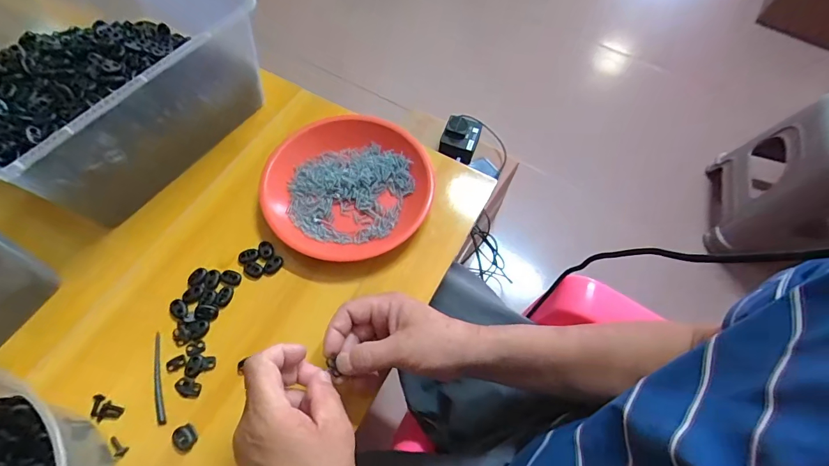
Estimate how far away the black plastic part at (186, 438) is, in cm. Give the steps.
Edges: (185, 423), (185, 453)
Real size ≈ 2.7 cm
Size in the image = 453 - 423 = 30 px
Focal length ≈ 410 px
Distance = focal length · real size / size in the image = 410 · 2.7 / 30 = 36.9 cm
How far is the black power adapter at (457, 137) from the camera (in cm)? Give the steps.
Edges: (468, 116), (452, 158)
Real size ≈ 9.1 cm
Size in the image = √((468 - 452)² + (158 - 116)²) = 45 px
Distance = focal length · real size / size in the image = 410 · 9.1 / 45 = 82.9 cm
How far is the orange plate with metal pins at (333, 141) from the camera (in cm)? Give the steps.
Edges: (258, 188), (435, 187)
Real size ≈ 20.6 cm
Size in the image = √((435 - 258)² + (188 - 187)²) = 177 px
Distance = focal length · real size / size in the image = 410 · 20.6 / 177 = 47.7 cm
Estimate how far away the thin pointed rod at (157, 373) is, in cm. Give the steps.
Edges: (156, 333), (162, 425)
Real size ≈ 8.9 cm
Size in the image = √((162 - 156)² + (425 - 333)²) = 92 px
Distance = focal length · real size / size in the image = 410 · 8.9 / 92 = 39.7 cm
